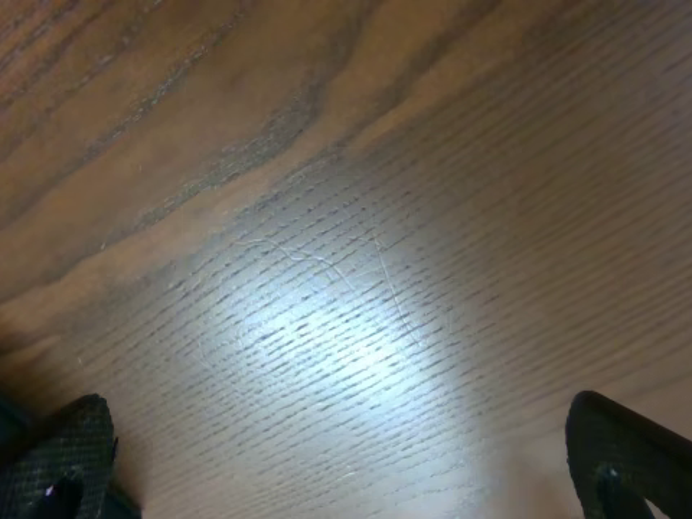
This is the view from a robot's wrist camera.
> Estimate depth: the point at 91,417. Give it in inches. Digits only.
3
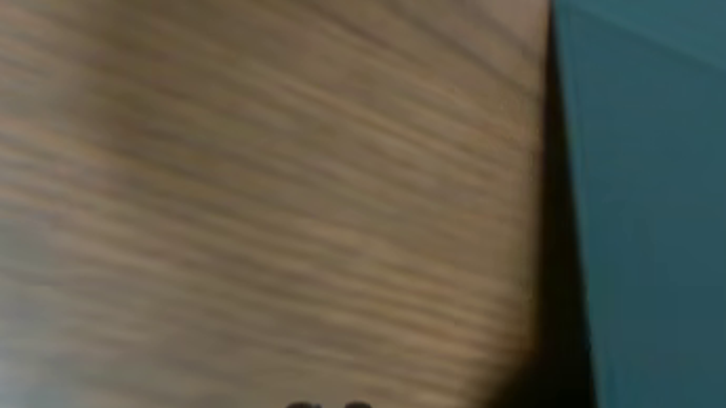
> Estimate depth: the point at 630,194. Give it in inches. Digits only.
9
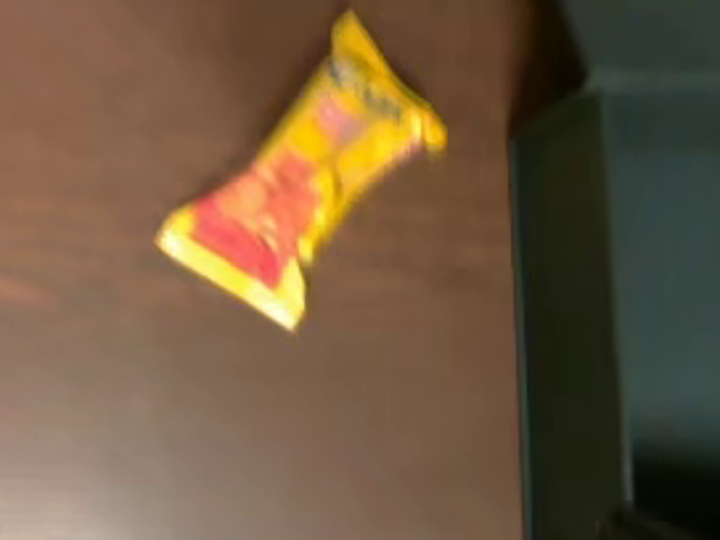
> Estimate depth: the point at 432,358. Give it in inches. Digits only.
15
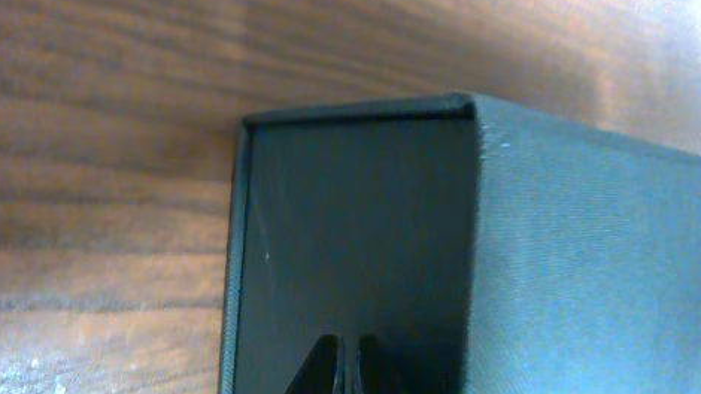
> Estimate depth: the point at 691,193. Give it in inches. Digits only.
6
